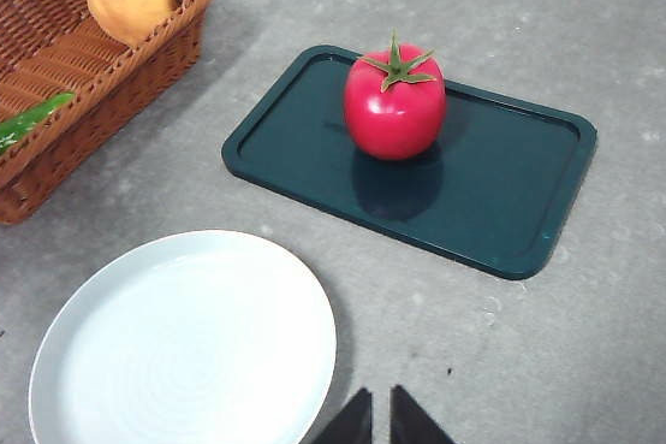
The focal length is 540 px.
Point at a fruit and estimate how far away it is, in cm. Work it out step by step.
Position in the image: (130, 10)
Endpoints: (94, 18), (170, 18)
Size in pixels = 170 − 94 = 76 px
Physical size ≈ 6.7 cm
Depth = focal length × physical size / size in pixels = 540 × 6.7 / 76 = 47.6 cm
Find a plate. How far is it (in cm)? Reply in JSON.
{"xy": [130, 373], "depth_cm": 34.1}
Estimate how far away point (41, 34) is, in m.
0.510
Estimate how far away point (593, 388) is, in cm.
32.8
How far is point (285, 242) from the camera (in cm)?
39.7
